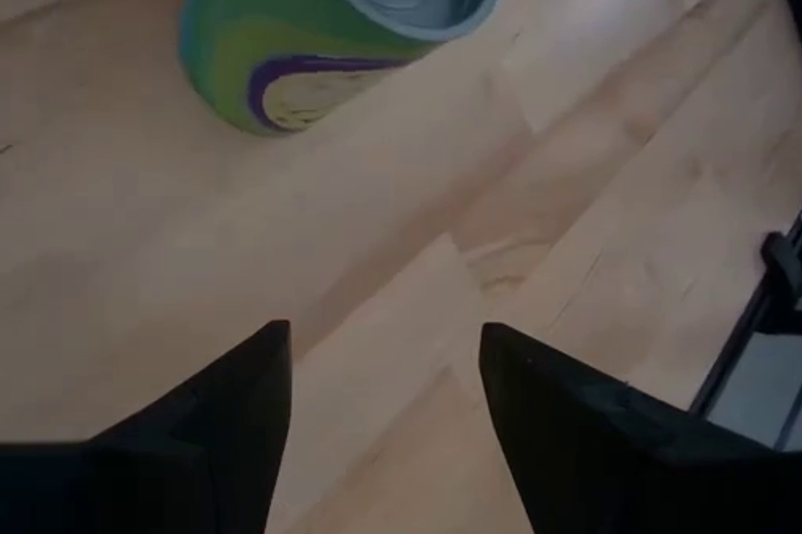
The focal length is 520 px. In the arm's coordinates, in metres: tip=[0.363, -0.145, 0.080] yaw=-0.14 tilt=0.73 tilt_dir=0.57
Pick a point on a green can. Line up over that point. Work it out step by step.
Green can: at (313, 32)
Where the gripper would land: (243, 334)
Error right in the picture ~ -0.013 m (measured parallel to the ground, though from here the point appears right of the landing spot)
Error up in the picture ~ 0.072 m
Picture right, in the arm's axes = (cos(yaw), sin(yaw)) = (cos(-0.14), sin(-0.14)) = (0.990, -0.140)
Picture up, in the arm's axes = (-sin(yaw), cos(yaw)) = (0.140, 0.990)
Move = error right * picture right + error up * picture up = -0.013 * (0.990, -0.140) + 0.072 * (0.140, 0.990) = (-0.003, 0.073) m
Goal = tip + move = (0.363, -0.145) + (-0.003, 0.073) = (0.360, -0.072) m
Length of the move = sqrt((-0.003)**2 + 0.073**2) = 0.073 m
Lined up already (within 0.02 m)? 0.073 >= 0.02, so no
